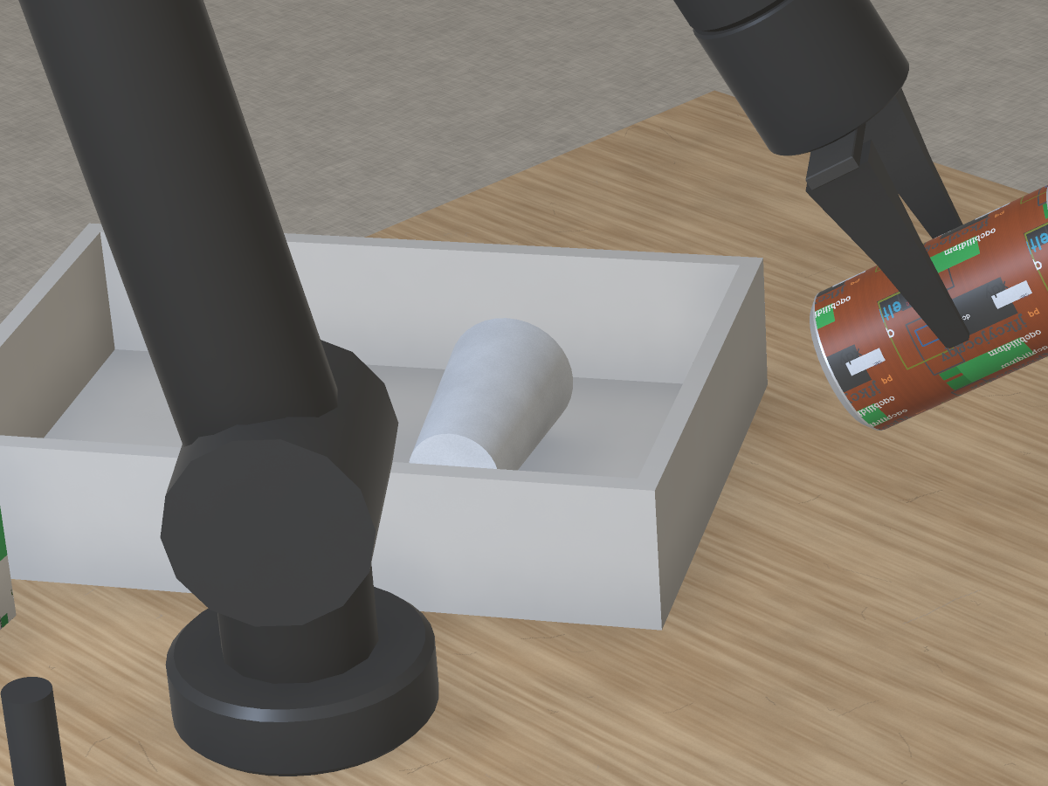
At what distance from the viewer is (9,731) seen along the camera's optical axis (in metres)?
1.528

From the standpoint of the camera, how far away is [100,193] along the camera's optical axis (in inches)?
58.18

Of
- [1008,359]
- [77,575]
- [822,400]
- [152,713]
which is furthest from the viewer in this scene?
[822,400]

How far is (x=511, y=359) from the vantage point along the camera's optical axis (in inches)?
70.22

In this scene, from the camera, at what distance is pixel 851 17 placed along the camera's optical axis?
56.05 inches

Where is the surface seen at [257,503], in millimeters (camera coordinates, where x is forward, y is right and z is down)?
(1512, -115, 48)

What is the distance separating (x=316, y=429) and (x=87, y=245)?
43.9cm

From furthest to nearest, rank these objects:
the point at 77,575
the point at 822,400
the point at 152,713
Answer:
the point at 822,400 > the point at 77,575 > the point at 152,713

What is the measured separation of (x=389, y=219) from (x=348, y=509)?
9.323ft

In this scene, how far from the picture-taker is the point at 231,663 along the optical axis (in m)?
1.583

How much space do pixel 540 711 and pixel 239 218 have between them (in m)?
0.280

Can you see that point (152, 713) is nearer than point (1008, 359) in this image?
No

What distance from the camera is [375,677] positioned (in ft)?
5.151

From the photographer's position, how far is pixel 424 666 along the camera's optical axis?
5.191 feet

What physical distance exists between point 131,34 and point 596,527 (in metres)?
0.353

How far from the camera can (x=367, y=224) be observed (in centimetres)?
432.8

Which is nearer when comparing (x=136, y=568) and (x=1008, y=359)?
(x=1008, y=359)

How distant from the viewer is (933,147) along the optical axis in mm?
4436

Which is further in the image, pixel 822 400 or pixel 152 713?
pixel 822 400

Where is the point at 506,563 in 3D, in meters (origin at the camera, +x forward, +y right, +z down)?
(1.665, -0.008, 0.081)

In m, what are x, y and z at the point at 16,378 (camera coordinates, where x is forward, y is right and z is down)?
(1.832, -0.265, -0.008)

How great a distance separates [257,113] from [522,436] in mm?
2969

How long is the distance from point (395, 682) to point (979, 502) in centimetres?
34.8
